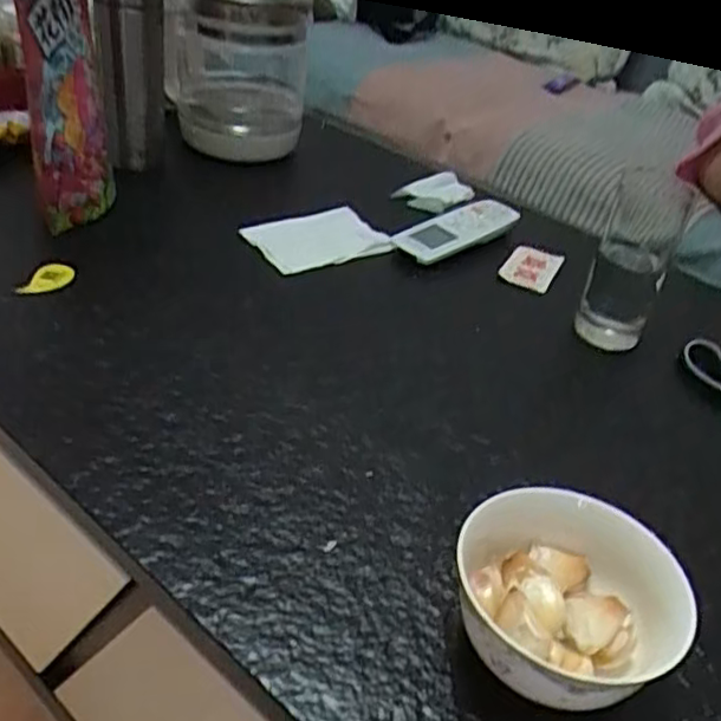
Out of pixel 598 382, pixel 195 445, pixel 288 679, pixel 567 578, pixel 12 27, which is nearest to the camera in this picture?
pixel 288 679

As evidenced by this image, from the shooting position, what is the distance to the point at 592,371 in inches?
25.09

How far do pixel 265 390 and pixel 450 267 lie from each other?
290 millimetres

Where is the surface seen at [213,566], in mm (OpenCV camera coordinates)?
(-80, 112, 408)

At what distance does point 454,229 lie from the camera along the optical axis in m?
0.78

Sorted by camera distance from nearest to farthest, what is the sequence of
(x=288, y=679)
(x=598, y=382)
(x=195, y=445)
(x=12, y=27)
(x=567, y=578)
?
1. (x=288, y=679)
2. (x=567, y=578)
3. (x=195, y=445)
4. (x=598, y=382)
5. (x=12, y=27)

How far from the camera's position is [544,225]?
83.8 cm

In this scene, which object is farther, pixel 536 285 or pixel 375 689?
pixel 536 285

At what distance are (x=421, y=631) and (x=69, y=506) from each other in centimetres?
21.8

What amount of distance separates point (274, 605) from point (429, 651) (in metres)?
0.08

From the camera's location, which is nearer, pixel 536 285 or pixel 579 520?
pixel 579 520

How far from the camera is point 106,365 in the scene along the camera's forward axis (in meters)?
0.53

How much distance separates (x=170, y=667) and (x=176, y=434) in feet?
0.98

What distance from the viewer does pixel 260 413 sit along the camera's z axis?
518 mm

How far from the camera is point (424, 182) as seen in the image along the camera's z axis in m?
0.91

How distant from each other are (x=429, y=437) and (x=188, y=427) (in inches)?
6.43

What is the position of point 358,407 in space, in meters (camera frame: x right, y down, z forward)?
(-0.001, 0.033, 0.533)

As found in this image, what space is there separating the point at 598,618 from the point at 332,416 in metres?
0.22

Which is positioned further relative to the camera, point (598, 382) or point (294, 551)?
point (598, 382)

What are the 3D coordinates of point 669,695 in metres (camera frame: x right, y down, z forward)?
(0.155, 0.168, 0.376)

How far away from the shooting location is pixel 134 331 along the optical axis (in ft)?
1.86

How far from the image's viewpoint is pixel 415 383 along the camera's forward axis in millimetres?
565

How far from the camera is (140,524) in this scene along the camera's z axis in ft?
1.40
